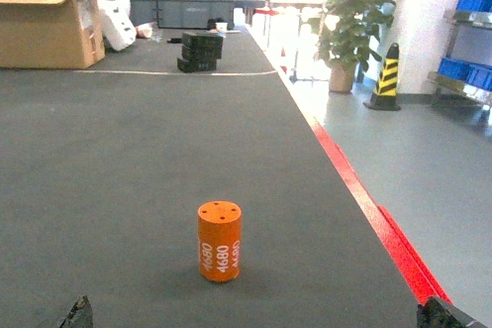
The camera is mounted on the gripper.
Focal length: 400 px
fingertips to the orange cap, forward component along the gripper's axis only? Roughly is fine. 27 centimetres
